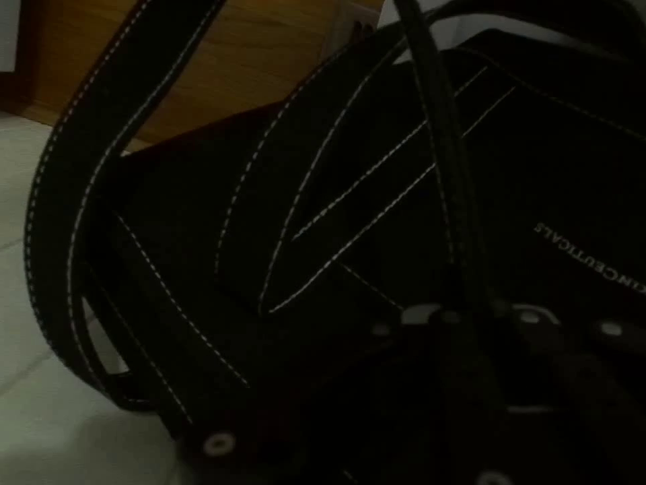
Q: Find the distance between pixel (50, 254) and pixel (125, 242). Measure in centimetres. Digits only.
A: 2.9
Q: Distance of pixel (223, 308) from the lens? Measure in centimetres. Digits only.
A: 21.1
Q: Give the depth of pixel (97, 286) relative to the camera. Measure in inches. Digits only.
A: 8.7
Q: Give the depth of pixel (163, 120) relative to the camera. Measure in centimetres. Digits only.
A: 61.6
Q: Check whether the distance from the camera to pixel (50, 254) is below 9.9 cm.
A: no
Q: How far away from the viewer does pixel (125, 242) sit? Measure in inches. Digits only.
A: 8.7
